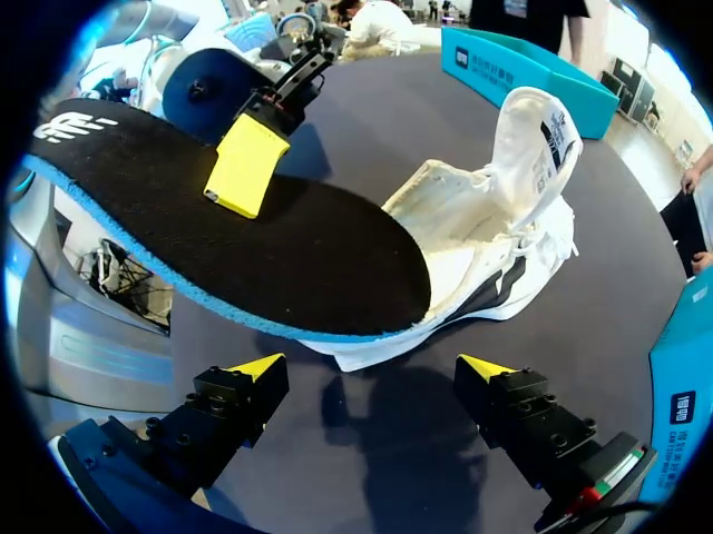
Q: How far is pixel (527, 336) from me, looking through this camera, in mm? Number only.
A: 184
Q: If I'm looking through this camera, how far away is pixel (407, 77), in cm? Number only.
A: 42.6
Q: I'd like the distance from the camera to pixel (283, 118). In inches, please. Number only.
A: 4.4
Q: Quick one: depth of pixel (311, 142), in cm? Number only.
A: 34.1
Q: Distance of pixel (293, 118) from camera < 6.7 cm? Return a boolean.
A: False
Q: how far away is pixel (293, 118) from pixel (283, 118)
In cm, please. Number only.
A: 1.1
